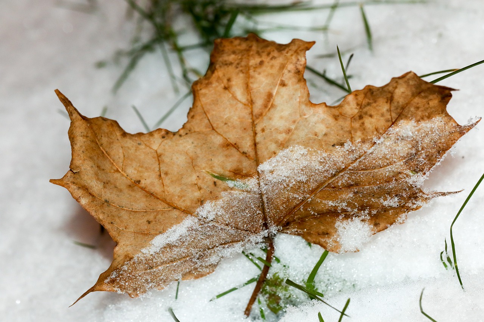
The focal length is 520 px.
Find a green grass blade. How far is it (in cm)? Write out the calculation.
Location: (311, 293)
Edge pixels: (286, 279), (349, 315)
Apparent span = √((349 - 286)² + (315 - 279)²) = 73 px
Real span ≈ 1.8 cm
Distance = focal length · real span / apparent span = 520 · 1.8 / 73 = 12.8 cm
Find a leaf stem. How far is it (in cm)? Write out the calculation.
Location: (261, 276)
Edge pixels: (248, 315), (272, 239)
Apparent span = √((272 - 248)² + (315 - 239)²) = 80 px
Real span ≈ 2.0 cm
Distance = focal length · real span / apparent span = 520 · 2.0 / 80 = 13.0 cm
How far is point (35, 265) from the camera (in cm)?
14.5
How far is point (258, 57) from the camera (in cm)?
12.4
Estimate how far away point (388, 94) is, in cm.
12.2
